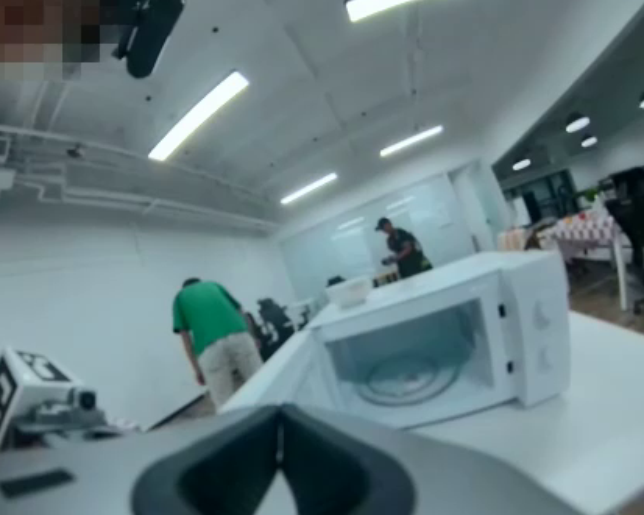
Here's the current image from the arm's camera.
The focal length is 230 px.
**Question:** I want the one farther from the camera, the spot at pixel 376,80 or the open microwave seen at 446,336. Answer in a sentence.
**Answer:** The more distant is the spot at pixel 376,80.

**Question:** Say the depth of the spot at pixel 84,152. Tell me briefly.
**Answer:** Roughly 4.6 feet from the viewpoint.

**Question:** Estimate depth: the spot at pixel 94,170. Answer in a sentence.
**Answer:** It's 6.8 feet away.

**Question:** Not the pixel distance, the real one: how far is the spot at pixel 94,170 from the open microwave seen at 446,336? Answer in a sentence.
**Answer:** They're about 12.2 feet apart.

